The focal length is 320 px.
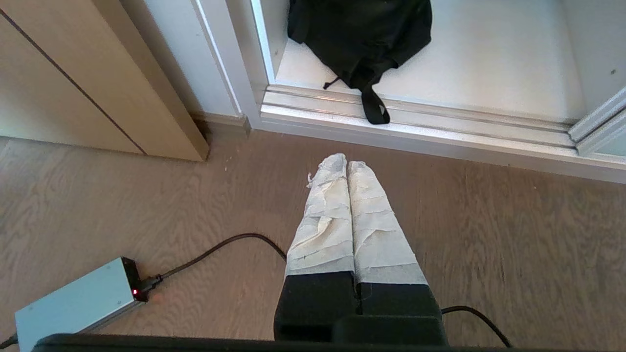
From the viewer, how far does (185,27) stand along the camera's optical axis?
1.836 feet

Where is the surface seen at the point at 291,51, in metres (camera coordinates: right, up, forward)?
(-0.066, 0.358, 0.886)

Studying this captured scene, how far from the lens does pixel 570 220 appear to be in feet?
2.455

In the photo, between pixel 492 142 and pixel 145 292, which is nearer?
pixel 145 292

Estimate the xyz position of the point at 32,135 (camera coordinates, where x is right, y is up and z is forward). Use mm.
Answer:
(-727, 113, 802)

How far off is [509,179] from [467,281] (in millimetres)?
292

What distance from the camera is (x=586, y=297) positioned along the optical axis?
676mm

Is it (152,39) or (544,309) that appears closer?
(152,39)

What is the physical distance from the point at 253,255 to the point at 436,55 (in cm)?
71.7

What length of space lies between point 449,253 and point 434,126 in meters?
0.306

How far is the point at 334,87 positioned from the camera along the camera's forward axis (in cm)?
83.6

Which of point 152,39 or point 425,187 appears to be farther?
point 425,187

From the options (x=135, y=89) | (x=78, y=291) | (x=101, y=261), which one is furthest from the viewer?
(x=101, y=261)

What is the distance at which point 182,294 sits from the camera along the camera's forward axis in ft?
2.278

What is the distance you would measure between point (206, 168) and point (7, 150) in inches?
22.14

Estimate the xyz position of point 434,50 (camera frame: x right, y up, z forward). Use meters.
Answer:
(0.334, 0.360, 0.879)

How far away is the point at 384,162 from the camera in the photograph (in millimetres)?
823

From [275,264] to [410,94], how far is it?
1.781ft

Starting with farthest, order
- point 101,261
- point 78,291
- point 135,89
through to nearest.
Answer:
point 101,261 → point 78,291 → point 135,89

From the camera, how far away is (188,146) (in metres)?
0.733

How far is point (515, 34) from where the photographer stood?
90.2 centimetres

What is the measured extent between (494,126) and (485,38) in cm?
29.8

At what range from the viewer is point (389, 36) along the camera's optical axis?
32.15 inches
